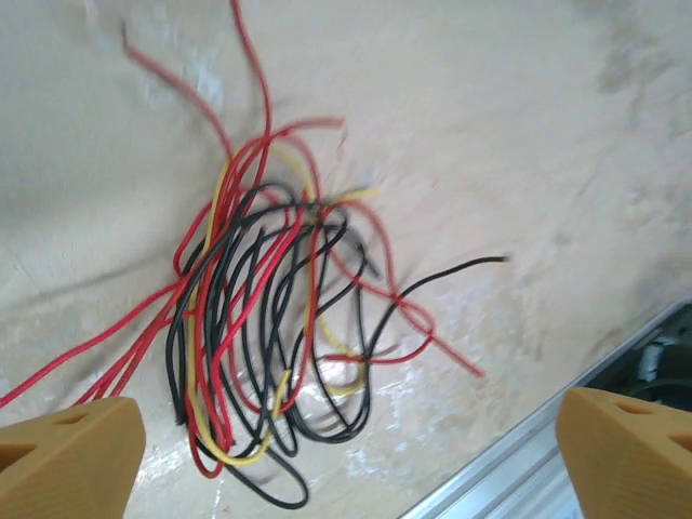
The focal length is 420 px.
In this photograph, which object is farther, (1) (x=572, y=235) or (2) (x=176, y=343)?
(1) (x=572, y=235)

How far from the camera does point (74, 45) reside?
0.203m

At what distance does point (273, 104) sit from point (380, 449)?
0.232m

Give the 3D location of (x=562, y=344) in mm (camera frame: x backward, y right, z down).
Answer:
(-365, 193, 76)

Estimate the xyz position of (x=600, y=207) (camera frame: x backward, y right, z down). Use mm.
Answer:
(-388, 240, -46)

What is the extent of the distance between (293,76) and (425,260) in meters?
0.149

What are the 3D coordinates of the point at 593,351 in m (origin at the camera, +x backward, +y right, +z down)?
(-0.384, 0.231, 0.087)

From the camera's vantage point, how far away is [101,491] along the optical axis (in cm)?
8.1

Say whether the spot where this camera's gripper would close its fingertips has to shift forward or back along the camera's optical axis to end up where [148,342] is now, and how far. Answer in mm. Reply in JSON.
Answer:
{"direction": "forward", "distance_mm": 112}

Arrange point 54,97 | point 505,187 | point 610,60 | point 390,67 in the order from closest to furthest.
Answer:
point 54,97
point 390,67
point 505,187
point 610,60

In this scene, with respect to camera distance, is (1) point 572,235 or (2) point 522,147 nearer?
(2) point 522,147

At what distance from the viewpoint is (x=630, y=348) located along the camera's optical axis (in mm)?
405

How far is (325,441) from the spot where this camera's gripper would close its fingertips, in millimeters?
176

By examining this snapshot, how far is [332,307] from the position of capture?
0.874ft

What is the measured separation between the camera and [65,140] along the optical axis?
0.664 ft

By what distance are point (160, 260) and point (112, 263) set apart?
2.2 centimetres

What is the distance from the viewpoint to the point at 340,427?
0.269 m

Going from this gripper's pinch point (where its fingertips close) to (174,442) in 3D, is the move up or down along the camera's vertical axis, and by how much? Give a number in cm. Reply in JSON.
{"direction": "down", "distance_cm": 6.6}

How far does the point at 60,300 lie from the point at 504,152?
313 millimetres

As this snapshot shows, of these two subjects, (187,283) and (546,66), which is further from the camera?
(546,66)

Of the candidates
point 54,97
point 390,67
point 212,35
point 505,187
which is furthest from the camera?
point 505,187

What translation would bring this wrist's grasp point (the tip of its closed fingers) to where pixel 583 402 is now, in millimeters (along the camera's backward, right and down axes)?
(10, 48, -5)

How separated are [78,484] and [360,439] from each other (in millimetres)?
225

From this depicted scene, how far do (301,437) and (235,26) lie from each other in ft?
0.805

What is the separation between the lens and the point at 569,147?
0.368 m

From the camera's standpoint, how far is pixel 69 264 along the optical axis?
203mm

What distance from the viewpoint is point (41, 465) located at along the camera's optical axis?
66 millimetres
